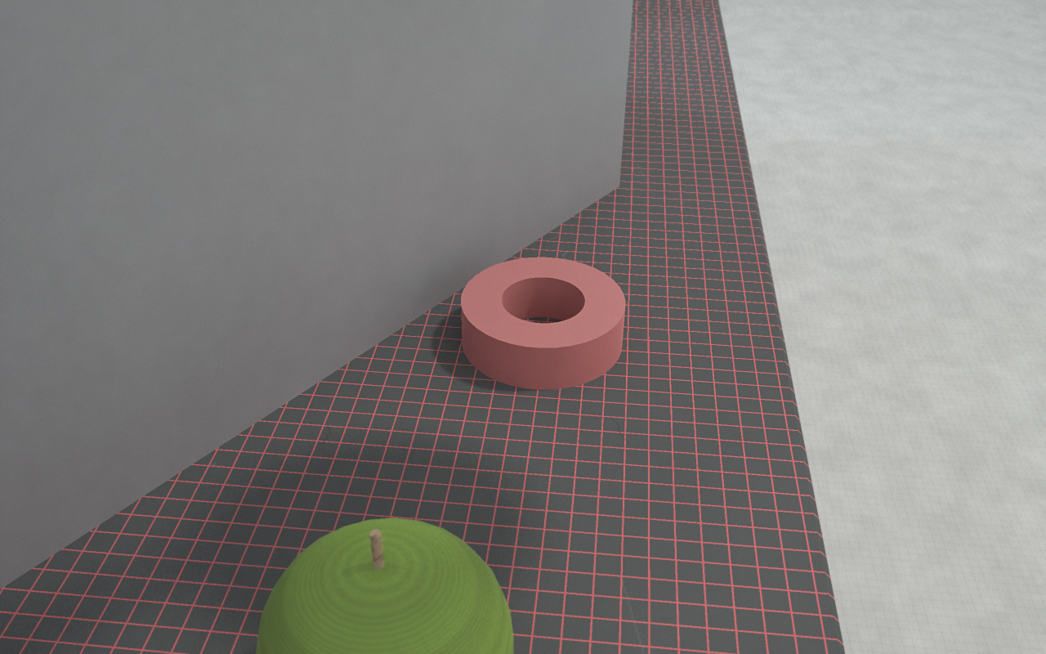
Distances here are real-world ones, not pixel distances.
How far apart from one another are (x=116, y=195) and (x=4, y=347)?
0.162 feet

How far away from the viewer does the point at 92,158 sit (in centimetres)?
26.4

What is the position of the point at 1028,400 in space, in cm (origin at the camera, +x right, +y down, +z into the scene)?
(71.9, 10.5, 142.8)

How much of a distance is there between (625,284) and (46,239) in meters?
0.237

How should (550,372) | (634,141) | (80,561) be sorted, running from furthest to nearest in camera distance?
(634,141), (550,372), (80,561)

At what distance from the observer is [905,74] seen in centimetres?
247.4

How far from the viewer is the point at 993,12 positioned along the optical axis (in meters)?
2.887

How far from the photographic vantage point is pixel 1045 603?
1130 millimetres

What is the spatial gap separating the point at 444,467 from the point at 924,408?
123.1 cm

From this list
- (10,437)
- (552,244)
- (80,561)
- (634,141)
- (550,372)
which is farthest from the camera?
(634,141)

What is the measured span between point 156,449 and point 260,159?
0.321 ft

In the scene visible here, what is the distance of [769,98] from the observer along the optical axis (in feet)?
7.676

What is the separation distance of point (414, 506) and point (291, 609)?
98 mm

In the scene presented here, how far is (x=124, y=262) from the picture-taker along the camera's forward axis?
0.284 meters

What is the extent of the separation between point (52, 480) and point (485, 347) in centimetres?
15.0

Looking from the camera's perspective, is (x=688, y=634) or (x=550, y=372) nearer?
(x=688, y=634)

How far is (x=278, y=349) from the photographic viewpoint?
34.8 cm

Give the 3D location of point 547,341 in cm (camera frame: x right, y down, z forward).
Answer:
(0.9, 0.5, 36.1)

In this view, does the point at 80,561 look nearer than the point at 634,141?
Yes

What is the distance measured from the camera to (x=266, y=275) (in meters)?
0.330

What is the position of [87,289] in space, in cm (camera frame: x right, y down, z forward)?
(-12.0, -1.0, 27.8)

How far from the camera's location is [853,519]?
1233mm
